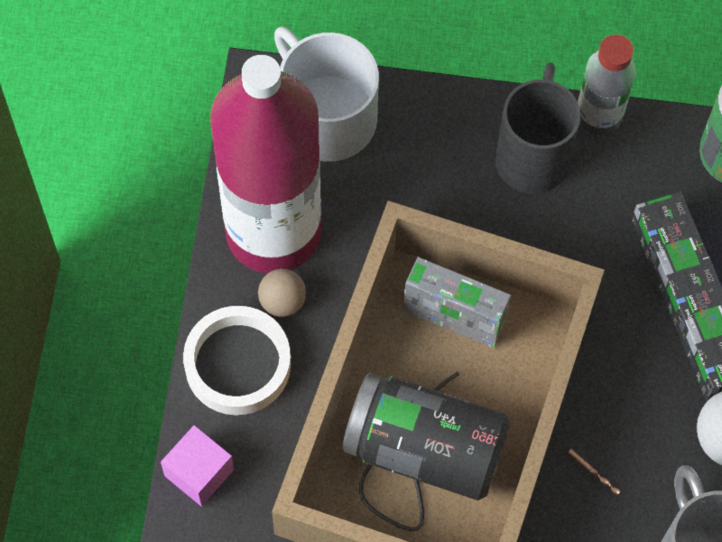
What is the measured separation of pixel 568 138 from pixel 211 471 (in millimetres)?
429

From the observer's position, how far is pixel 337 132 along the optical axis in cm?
182.1

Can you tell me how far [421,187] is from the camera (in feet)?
6.128

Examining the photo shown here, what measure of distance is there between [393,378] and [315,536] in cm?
15.0

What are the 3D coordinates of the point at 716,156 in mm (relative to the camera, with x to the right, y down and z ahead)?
(325, -104, 1838)

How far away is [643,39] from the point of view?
2.664 meters

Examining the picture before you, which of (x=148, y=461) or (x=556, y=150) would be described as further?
(x=148, y=461)

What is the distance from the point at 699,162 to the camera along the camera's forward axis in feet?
6.168

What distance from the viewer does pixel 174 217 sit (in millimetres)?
2561

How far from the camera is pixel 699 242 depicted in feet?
5.936

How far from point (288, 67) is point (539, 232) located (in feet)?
0.906

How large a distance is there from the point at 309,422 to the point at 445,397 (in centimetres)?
11.8

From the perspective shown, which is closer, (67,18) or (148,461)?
(148,461)

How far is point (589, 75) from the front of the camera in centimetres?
181.1

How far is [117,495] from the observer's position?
2.424 meters

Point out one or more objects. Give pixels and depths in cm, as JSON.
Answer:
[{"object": "ball", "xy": [282, 293], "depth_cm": 178.3}, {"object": "box", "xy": [685, 283], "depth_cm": 179.4}]

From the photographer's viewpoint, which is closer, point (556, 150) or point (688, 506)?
point (688, 506)

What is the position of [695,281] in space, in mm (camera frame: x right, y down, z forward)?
(299, 9, 1795)
